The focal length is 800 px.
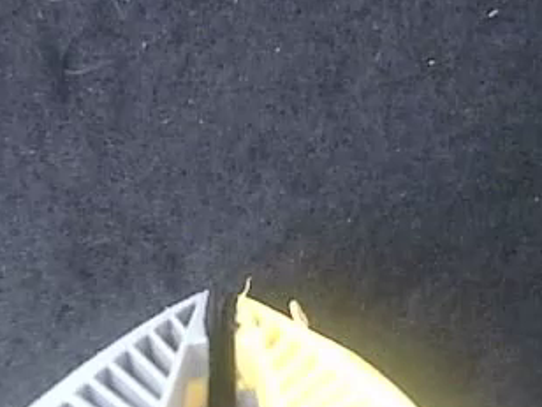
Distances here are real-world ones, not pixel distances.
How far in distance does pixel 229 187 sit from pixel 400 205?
29 mm

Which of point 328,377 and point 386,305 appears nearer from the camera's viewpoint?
point 328,377

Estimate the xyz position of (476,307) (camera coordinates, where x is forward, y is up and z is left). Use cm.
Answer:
(13.0, -1.7, -3.4)

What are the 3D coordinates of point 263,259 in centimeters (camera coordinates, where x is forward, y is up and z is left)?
(13.4, -0.9, 0.1)

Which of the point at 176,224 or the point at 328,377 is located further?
the point at 176,224

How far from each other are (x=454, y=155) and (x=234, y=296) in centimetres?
4.3

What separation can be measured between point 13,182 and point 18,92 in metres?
0.02

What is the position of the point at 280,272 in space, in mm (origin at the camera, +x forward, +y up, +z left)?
(134, -11, -2)

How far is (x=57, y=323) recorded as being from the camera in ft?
0.45

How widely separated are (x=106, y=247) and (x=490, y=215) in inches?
2.54

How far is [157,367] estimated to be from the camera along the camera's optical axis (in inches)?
4.32

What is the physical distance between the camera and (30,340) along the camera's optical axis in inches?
5.43

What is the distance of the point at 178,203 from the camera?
0.14 meters

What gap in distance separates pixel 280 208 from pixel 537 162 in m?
0.04

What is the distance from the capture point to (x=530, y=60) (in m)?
0.13

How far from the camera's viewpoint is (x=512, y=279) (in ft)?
0.43

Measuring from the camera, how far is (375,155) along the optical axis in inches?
5.26

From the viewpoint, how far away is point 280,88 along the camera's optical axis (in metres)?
0.14

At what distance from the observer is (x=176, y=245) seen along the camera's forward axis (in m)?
0.14

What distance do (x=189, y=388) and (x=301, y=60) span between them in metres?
0.06
